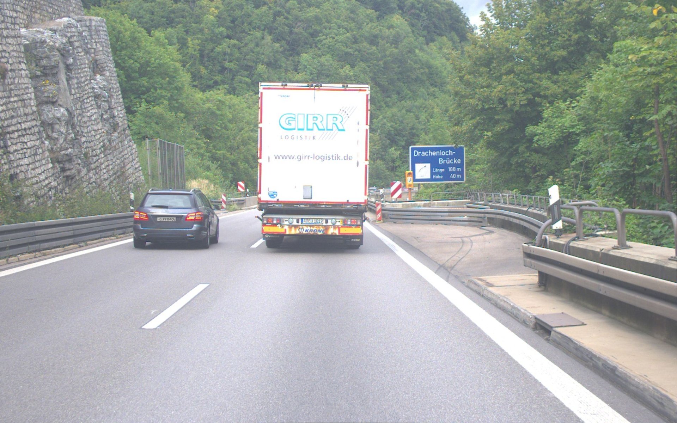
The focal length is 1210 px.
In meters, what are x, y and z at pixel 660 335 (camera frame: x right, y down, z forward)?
(2.89, 1.14, 10.75)

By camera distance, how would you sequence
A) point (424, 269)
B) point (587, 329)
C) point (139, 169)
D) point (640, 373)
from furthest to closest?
point (139, 169) → point (424, 269) → point (587, 329) → point (640, 373)

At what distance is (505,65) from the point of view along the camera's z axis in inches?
2227

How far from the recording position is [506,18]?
5801 cm

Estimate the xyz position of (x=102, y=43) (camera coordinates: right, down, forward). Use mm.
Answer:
(-9400, -6524, 48557)

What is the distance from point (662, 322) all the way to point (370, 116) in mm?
16626

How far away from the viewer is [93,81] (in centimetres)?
4213

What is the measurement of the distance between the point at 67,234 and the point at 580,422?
22275 mm

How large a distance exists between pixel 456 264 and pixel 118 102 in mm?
25636

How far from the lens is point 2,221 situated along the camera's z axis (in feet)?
84.7

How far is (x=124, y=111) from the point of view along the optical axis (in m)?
48.6

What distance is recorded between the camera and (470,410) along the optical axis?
828 centimetres

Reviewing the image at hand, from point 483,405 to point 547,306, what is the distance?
5787 millimetres

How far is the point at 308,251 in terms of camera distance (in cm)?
2850

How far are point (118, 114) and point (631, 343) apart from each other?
3830 cm

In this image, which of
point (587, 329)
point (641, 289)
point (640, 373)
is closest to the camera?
point (640, 373)

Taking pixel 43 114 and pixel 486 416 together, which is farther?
pixel 43 114

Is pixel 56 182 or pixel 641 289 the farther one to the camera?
pixel 56 182

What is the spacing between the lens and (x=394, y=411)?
26.9 feet

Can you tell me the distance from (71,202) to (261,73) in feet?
22.9

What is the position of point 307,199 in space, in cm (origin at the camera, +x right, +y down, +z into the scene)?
(-65, -18, 2718)

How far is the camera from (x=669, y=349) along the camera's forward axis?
10.1 m

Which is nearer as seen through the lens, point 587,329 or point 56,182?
point 587,329
